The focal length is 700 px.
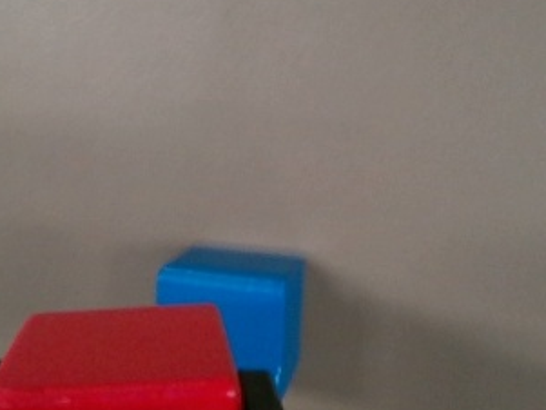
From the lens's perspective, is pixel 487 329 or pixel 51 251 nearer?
pixel 487 329

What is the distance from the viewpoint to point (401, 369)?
30.4cm

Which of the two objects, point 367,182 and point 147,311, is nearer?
point 147,311

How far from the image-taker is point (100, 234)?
1.047 feet

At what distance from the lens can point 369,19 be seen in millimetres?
286

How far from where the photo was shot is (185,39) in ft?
0.99

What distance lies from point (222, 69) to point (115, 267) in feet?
0.34

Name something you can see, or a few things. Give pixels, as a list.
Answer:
- blue cube [231,309]

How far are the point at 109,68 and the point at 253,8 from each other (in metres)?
0.07

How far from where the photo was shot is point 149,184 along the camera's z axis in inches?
12.28

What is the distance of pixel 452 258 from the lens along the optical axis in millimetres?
294

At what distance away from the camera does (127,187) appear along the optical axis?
31.4 cm

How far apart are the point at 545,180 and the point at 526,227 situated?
19mm

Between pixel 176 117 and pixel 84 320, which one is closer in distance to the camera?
pixel 84 320

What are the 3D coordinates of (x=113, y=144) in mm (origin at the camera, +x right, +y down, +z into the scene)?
(-73, -28, 312)

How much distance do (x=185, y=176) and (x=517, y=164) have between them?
5.28 inches

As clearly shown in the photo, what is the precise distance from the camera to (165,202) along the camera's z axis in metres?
0.31

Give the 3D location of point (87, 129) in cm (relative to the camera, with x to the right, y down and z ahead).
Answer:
(-8.5, -3.4, 31.4)
